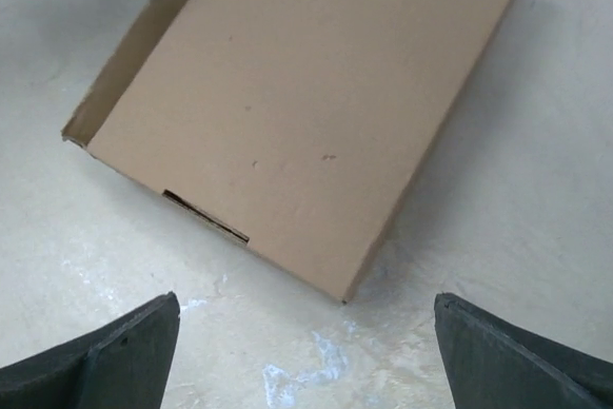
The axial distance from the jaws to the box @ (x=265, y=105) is 0.15 m.
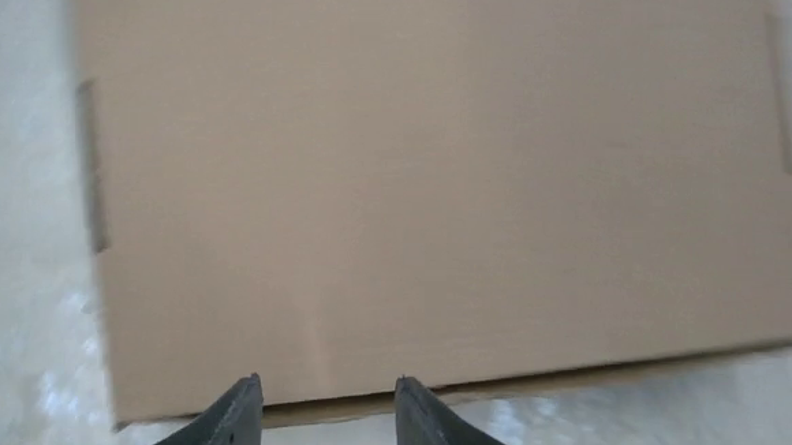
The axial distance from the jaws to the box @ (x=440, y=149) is 0.09 m.
